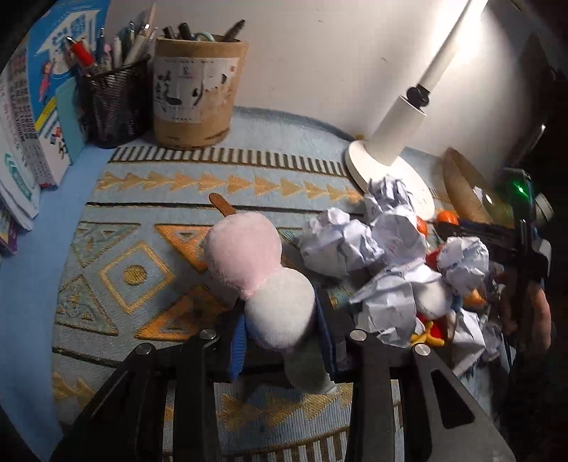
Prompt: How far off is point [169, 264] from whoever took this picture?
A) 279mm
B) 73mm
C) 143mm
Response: C) 143mm

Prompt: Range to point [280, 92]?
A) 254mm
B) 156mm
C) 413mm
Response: A) 254mm

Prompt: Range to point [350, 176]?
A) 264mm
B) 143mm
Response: A) 264mm

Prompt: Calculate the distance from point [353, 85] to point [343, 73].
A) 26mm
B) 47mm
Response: A) 26mm

